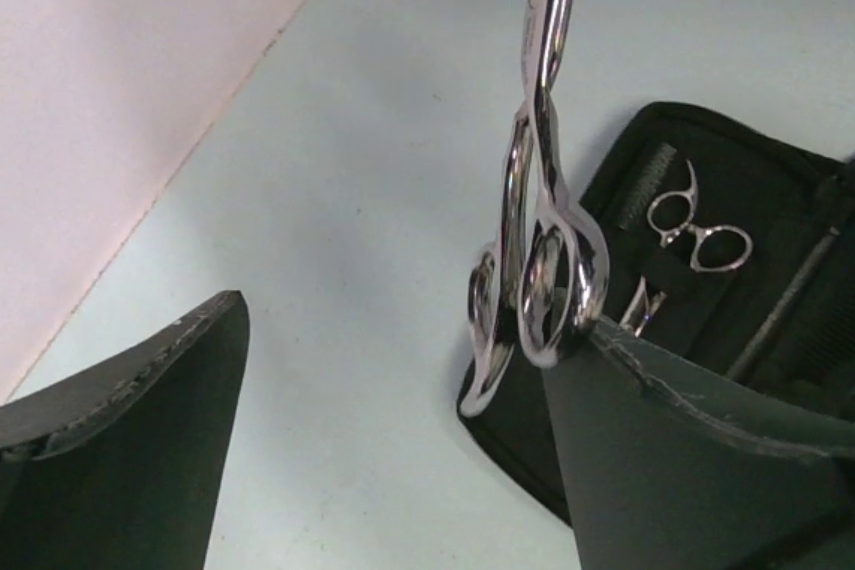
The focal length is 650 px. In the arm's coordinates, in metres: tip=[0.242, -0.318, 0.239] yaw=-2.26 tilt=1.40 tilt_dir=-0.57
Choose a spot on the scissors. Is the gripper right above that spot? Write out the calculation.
Scissors: pixel (646, 302)
Spot straight below the gripper: (659, 441)
Error right in the image ≈ 0.010 m (measured in the arm's xy plane; from this camera angle, the point appears left of the landing spot)
Error up in the image ≈ 0.065 m
Image right, in the arm's axes = (cos(yaw), sin(yaw)) = (cos(-2.26), sin(-2.26)) = (-0.636, -0.772)
Image up, in the arm's axes = (-sin(yaw), cos(yaw)) = (0.772, -0.636)
Move = error right · image right + error up · image up = 0.010 · (-0.636, -0.772) + 0.065 · (0.772, -0.636) = (0.044, -0.049) m
Goal = tip + move = (0.242, -0.318) + (0.044, -0.049) = (0.286, -0.367) m
Length of the move = √(0.044² + (-0.049)²) = 0.066 m
Lined up (within 0.02 m)? 0.066 ≥ 0.02, so no
